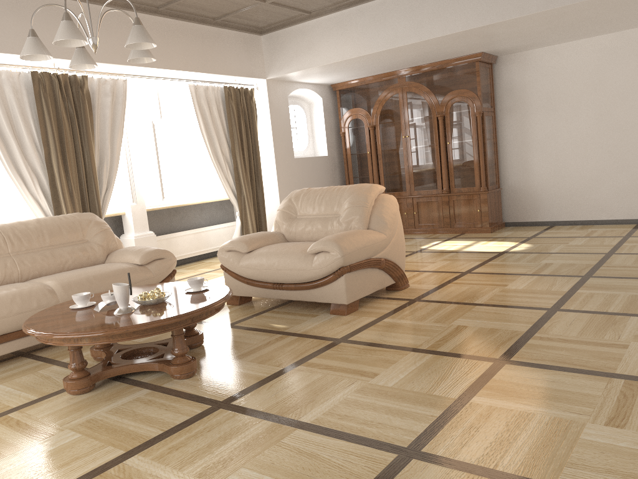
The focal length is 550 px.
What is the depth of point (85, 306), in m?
3.29
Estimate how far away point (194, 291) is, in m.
3.42
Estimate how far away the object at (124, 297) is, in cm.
302.9
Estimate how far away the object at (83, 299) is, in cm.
329.7
